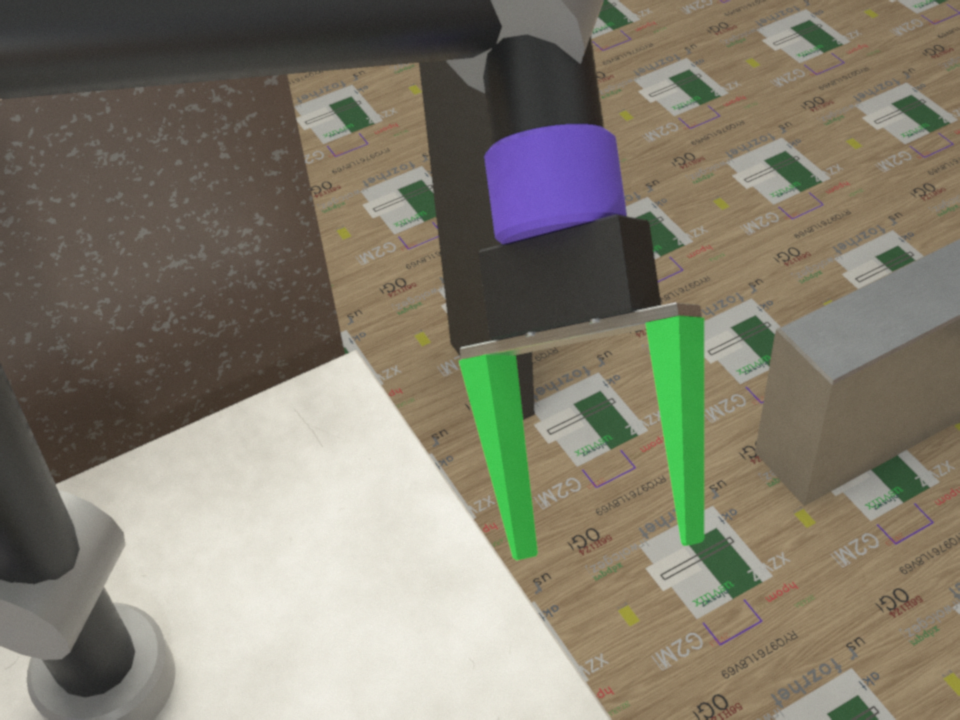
Is pixel (x=893, y=253) or is pixel (x=117, y=445) the farther one from the camera? Tell me briefly.

Looks like pixel (x=893, y=253).

Could you estimate how far pixel (x=557, y=276) is from the camera in cm? Tell me briefly.

Pixel (x=557, y=276) sits about 56 cm away.

From where the camera is, is pixel (x=402, y=66) the more distant one compared to pixel (x=789, y=672)?

yes

Give the 3D distance separating pixel (x=117, y=445) and pixel (x=921, y=116). (in cm) Tell me briefly.

199 cm

Quick one: depth of pixel (x=856, y=127) in cm? Tell me briefly.

Close to 254 cm.

How much is the distance from pixel (x=856, y=127) to pixel (x=789, y=672) in cm? Tell me briefly.

That's roughly 123 cm.

